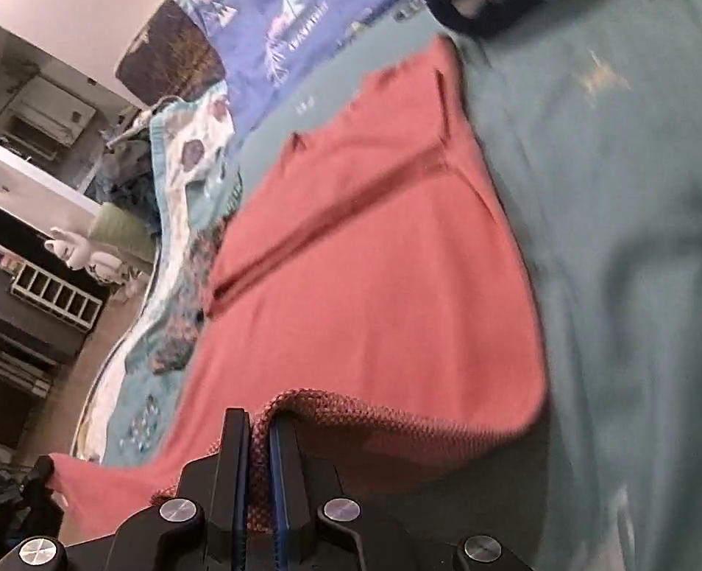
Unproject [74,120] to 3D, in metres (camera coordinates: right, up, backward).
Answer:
(-2.484, 1.592, -3.456)

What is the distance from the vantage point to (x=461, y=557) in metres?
0.068

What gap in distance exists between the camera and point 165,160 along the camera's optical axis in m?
1.335

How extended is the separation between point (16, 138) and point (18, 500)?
4.120 metres

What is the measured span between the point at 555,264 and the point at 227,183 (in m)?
0.941

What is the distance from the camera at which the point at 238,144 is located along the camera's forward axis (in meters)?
1.146

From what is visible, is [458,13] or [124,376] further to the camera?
[124,376]

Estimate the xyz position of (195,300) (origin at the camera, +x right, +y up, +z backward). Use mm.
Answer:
(-274, -26, -771)

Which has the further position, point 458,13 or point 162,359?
point 162,359

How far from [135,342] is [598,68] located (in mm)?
1012

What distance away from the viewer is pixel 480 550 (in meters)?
0.069

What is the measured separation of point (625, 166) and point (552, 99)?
88 mm

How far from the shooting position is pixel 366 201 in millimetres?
368

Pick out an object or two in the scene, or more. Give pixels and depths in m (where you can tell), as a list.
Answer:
- pink garment (375, 259): 0.320 m
- bedspread (684, 230)

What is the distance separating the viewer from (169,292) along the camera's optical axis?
112.4cm

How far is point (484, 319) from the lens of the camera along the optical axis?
22.9cm

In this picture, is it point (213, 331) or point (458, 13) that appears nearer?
point (458, 13)

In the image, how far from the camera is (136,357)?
94.2 cm
